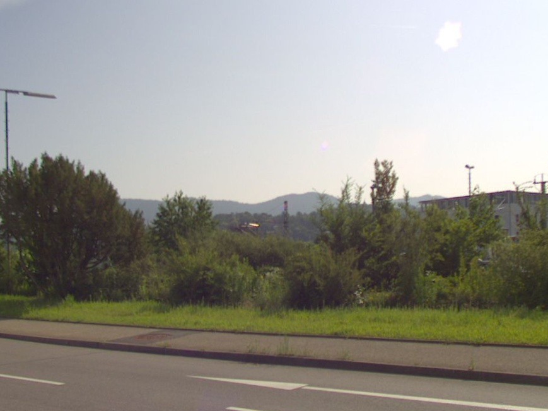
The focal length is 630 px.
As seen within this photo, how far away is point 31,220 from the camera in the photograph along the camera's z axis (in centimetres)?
2239

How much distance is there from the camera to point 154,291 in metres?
22.9

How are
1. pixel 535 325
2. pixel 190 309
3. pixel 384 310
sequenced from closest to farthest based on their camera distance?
1. pixel 535 325
2. pixel 384 310
3. pixel 190 309

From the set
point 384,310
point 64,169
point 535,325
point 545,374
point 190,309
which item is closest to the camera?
point 545,374

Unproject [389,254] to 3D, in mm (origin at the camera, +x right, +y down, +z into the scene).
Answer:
(3647, 1553, 20314)

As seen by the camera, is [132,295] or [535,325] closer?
[535,325]

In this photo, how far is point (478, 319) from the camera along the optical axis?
42.4 feet

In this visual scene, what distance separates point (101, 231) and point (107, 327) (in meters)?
7.29

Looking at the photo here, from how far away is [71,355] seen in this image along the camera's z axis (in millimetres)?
12360

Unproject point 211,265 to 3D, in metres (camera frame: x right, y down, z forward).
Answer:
(-1.99, 1.84, 19.72)

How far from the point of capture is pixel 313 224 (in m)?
20.1

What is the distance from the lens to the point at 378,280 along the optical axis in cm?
1895

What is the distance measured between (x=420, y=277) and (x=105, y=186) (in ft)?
41.7

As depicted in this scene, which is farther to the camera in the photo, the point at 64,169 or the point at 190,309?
the point at 64,169

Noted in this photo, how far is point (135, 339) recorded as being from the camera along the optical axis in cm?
1367

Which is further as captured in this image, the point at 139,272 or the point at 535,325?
the point at 139,272

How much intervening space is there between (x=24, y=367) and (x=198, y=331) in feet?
14.8

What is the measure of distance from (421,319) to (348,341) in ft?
6.93

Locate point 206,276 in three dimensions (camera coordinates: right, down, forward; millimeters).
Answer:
(-2106, 2140, 19323)

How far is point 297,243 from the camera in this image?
2398 centimetres

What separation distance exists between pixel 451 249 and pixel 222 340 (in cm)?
931

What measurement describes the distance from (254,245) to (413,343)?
1180cm

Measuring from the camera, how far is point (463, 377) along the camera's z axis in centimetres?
881
